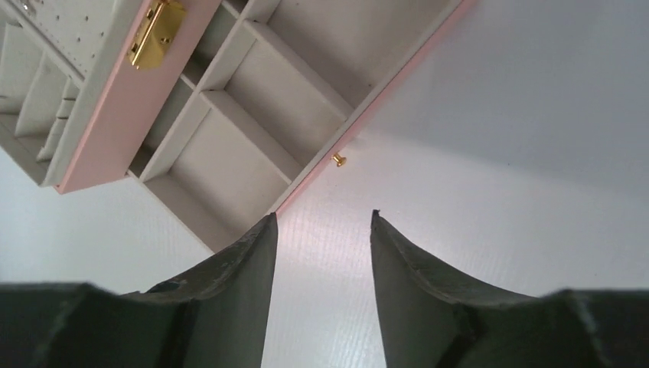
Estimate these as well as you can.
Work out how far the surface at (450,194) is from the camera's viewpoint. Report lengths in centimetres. 19.3
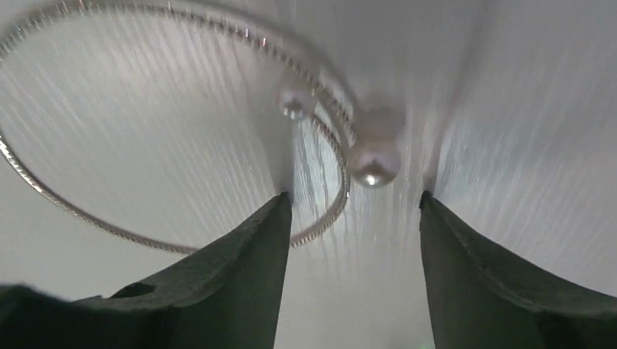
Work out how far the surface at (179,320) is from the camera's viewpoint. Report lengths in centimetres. 5.7
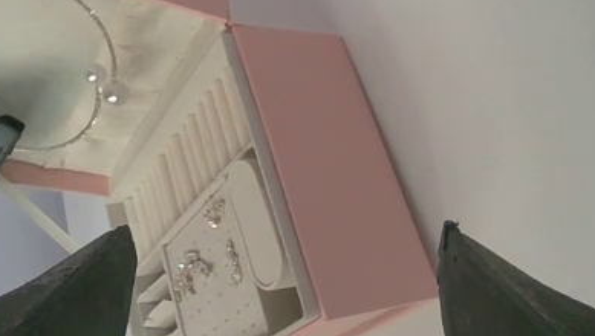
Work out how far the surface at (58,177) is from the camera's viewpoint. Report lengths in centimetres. 51.0
